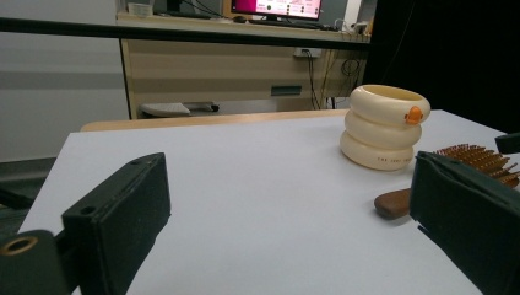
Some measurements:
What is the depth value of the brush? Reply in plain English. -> The brush appears at a camera distance of 33.0 cm.
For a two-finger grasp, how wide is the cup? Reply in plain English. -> The cup is roughly 9.8 cm across.
